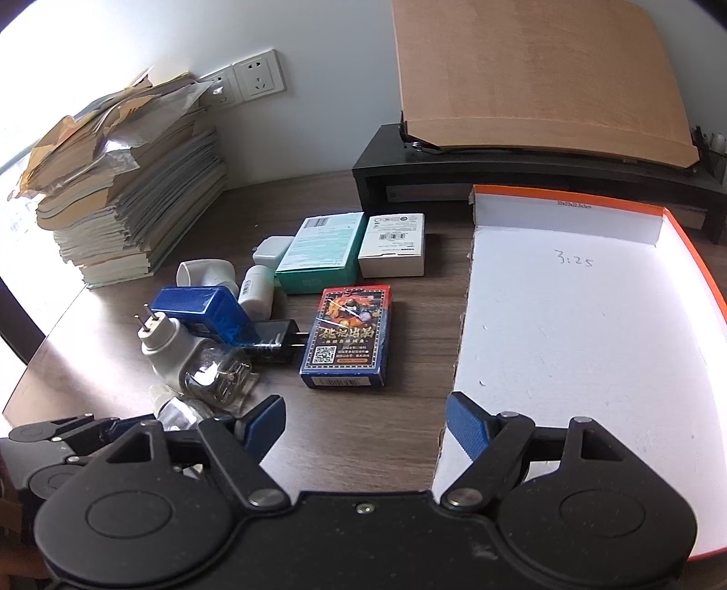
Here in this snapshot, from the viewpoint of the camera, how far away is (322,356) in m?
0.235

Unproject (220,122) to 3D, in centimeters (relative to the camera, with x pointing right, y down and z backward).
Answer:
(-27.0, -36.4, -51.2)

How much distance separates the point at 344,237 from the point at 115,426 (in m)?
0.258

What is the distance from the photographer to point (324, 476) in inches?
7.52

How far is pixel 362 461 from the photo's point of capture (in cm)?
19.4

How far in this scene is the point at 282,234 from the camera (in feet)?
1.355

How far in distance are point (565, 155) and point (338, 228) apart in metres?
0.257

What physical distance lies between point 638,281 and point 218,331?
0.371m

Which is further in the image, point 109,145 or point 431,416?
point 109,145

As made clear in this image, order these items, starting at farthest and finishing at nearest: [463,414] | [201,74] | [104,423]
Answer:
[201,74] → [104,423] → [463,414]

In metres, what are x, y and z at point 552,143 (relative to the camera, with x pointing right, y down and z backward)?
(0.191, -0.180, -0.276)

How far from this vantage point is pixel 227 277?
309 millimetres

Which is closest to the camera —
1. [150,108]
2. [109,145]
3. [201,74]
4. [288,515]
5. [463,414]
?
[288,515]

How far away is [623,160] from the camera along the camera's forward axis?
0.260 meters

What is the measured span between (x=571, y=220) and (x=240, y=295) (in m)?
0.333

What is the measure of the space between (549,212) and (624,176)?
0.100m

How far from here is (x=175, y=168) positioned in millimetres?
444

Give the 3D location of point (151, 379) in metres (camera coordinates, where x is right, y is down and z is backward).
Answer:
(-0.208, 0.059, -0.279)

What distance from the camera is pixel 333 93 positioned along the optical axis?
0.450 metres

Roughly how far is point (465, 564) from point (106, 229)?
0.515m

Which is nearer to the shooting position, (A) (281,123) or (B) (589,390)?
(B) (589,390)

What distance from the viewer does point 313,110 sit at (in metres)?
0.476

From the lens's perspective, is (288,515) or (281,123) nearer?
(288,515)
